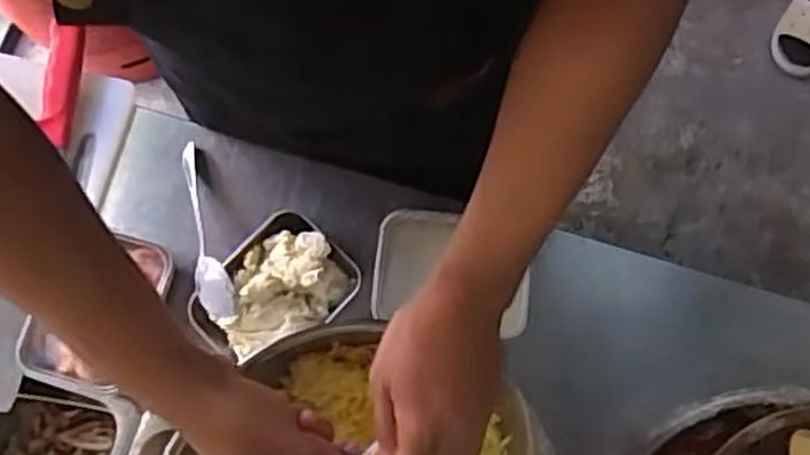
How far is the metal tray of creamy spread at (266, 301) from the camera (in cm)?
65.7
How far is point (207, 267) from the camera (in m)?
0.666
